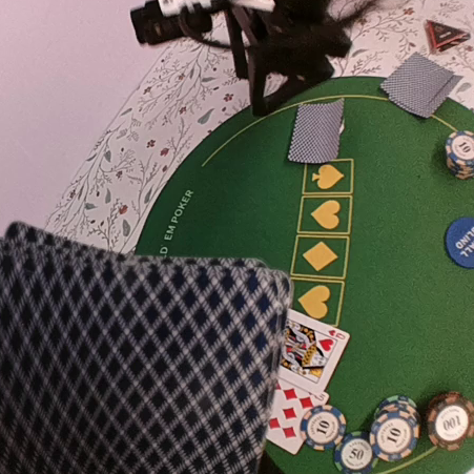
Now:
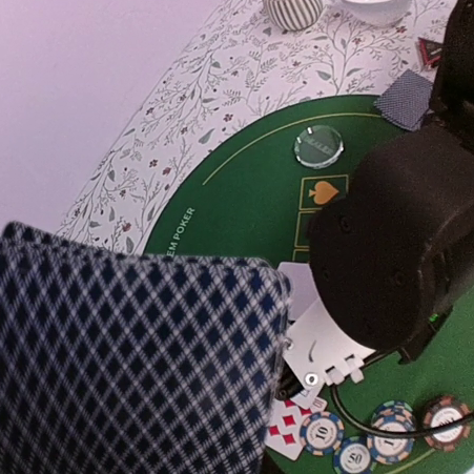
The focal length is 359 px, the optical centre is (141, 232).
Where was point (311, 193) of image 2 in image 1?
[315, 177]
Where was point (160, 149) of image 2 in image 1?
[158, 129]
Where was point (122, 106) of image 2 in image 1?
[119, 85]
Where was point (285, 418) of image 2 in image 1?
[285, 411]
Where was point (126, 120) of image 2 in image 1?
[123, 99]
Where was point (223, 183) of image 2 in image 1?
[223, 165]
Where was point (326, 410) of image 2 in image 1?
[328, 403]
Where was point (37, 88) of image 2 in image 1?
[31, 67]
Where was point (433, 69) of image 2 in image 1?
[442, 53]
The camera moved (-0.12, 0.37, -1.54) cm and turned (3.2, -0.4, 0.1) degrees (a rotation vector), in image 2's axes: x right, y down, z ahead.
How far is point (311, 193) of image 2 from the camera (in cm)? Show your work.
Match in image 1: (315, 177)
Lens distortion: too large to triangulate
Depth by eye: about 37.1 cm
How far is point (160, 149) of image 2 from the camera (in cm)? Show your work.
Match in image 1: (158, 129)
Lens distortion: small
Without the rotation = (158, 129) rotated by (-3.2, 0.4, -0.1) degrees = (160, 150)
Parallax in y = 150 - 149 = 1 px, too small to triangulate
Depth by eye: about 58.4 cm
